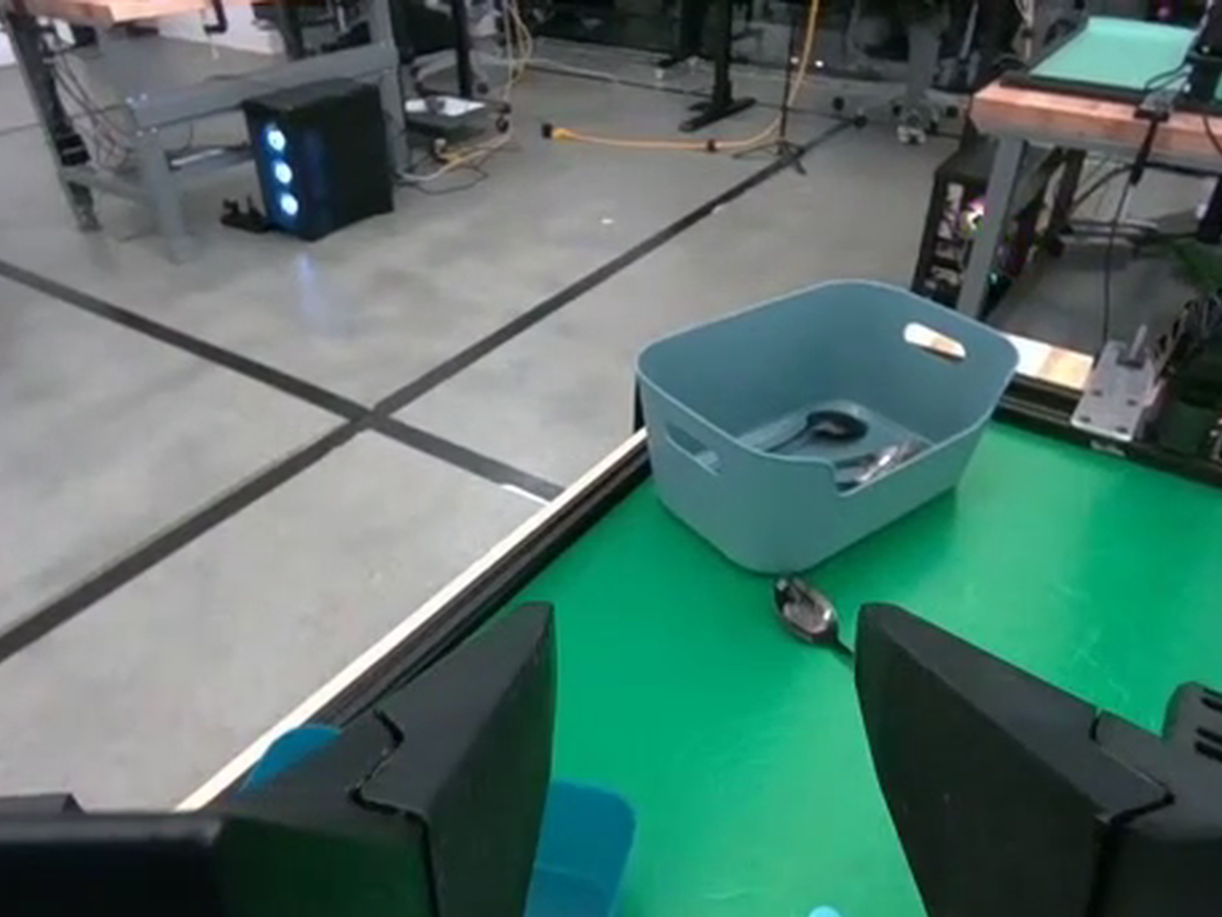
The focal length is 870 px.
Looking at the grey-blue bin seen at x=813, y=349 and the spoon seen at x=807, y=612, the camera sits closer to the spoon.
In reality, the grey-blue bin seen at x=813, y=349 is 29.2 cm wide.
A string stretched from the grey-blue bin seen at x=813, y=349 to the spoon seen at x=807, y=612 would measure 27.9 cm.
